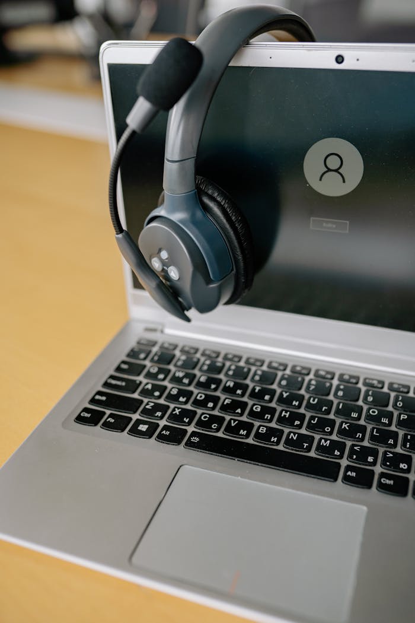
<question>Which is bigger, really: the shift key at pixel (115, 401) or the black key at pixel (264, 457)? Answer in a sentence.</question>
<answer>It's the black key.</answer>
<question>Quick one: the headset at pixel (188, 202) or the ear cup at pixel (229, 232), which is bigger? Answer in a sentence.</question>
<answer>I'd go with the headset.</answer>
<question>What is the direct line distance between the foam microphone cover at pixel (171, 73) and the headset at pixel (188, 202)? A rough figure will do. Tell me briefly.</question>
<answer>~9cm</answer>
